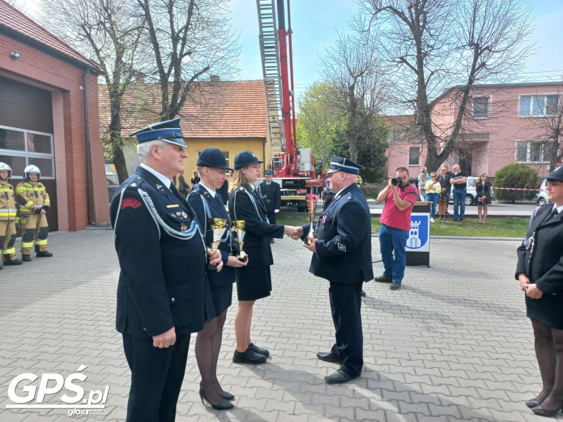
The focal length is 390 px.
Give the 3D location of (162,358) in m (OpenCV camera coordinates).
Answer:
(-0.66, 0.82, 2.14)

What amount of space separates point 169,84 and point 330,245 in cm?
1619

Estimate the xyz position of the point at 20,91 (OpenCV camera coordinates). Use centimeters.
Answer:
(-751, -344, 1109)

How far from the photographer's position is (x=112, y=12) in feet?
53.5

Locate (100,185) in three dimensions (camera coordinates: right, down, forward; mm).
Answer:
(-6215, -858, 13219)

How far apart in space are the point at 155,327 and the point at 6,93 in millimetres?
11612

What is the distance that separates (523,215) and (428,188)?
5.86 m

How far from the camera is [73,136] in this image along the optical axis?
40.3 ft

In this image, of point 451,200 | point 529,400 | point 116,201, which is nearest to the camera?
point 116,201

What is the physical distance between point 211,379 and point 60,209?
1149cm

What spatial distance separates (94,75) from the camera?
43.4 feet

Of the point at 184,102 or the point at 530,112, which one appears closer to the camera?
the point at 184,102

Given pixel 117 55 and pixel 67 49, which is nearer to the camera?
pixel 67 49

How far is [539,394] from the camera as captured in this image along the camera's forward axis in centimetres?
319

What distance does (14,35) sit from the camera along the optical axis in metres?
9.97

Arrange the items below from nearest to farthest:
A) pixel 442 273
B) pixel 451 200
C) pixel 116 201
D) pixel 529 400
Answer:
pixel 116 201 → pixel 529 400 → pixel 442 273 → pixel 451 200

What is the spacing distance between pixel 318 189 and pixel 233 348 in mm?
16616

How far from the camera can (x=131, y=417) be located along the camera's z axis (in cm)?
210

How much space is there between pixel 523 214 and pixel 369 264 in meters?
16.6

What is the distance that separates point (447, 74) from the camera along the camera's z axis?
1574 cm

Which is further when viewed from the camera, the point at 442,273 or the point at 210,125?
the point at 210,125

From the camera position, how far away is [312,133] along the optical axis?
3838cm

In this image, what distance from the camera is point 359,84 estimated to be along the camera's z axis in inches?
888
